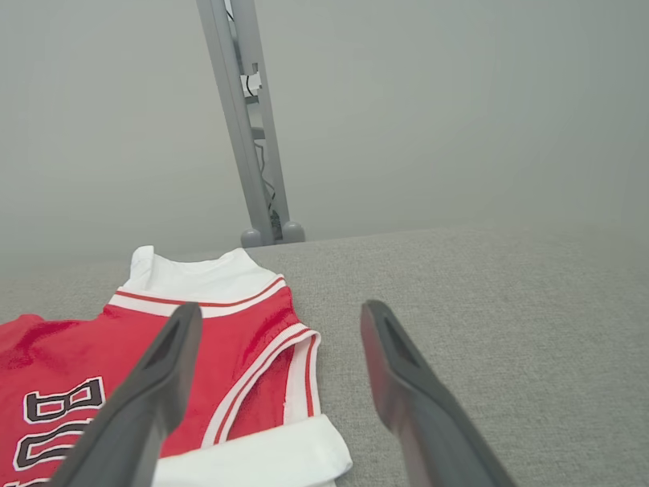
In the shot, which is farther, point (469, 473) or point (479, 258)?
point (479, 258)

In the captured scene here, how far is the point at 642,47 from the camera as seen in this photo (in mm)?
584

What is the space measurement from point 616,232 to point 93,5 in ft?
2.215

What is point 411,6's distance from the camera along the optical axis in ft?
1.797

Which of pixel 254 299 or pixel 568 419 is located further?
pixel 254 299

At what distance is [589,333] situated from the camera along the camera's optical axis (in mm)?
280

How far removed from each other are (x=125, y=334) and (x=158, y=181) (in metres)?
0.432

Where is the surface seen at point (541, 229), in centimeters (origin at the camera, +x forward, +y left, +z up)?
(39.5, -20.0, 1.3)

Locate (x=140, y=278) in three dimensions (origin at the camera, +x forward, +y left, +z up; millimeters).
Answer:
(328, 159, -30)

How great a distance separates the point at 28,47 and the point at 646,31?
866 mm

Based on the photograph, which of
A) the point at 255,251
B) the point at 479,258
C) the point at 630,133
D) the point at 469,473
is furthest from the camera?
the point at 630,133

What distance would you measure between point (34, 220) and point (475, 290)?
0.732 m

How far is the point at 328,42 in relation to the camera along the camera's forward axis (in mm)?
569

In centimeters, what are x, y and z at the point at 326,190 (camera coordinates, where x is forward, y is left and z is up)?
(69.3, -0.2, 9.2)

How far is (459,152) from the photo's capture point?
0.662 metres

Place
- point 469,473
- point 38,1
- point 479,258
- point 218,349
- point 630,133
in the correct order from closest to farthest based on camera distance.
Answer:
point 469,473, point 218,349, point 479,258, point 38,1, point 630,133

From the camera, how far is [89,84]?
1.840ft

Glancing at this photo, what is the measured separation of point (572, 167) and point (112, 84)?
2.399 feet

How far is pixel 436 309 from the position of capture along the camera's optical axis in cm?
30.1

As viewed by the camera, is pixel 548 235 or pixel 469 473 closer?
pixel 469 473

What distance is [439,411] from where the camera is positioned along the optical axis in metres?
0.074

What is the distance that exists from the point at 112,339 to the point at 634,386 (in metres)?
0.332

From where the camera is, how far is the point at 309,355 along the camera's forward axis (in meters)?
0.251
